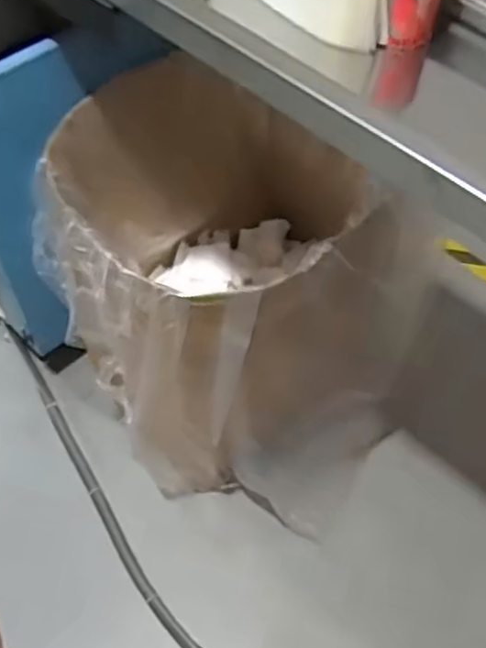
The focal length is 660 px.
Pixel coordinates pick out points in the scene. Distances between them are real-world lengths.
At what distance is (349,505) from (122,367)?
24.21 inches

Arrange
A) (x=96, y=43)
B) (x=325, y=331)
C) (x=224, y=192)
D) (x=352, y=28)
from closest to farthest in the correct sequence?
(x=352, y=28), (x=96, y=43), (x=325, y=331), (x=224, y=192)

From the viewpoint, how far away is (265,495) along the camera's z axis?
1.411 m

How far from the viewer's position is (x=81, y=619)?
4.560ft

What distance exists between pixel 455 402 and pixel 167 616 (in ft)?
2.751

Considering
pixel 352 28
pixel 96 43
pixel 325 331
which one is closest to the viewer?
pixel 352 28

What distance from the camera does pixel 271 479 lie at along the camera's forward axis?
1413 mm

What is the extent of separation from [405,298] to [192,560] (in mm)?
729

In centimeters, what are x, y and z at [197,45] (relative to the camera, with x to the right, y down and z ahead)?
(-6.1, -37.6, 99.5)

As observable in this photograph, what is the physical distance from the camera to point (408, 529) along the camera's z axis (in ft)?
4.593

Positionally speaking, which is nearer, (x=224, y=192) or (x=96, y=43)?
(x=96, y=43)

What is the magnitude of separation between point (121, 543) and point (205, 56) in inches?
36.42

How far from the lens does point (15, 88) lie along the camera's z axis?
116.4cm

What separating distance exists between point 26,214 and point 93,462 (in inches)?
22.63

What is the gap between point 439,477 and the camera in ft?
4.610

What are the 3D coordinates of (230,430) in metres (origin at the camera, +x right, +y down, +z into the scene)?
(-0.022, 0.195, 1.193)

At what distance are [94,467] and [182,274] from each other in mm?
494

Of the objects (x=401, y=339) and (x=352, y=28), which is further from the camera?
(x=401, y=339)

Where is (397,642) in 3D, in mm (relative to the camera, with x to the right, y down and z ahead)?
(339, 695, 1347)

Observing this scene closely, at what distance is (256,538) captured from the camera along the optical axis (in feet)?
4.604

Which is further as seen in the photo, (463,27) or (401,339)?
(401,339)

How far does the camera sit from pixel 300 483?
141.6 centimetres

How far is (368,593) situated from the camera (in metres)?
1.385
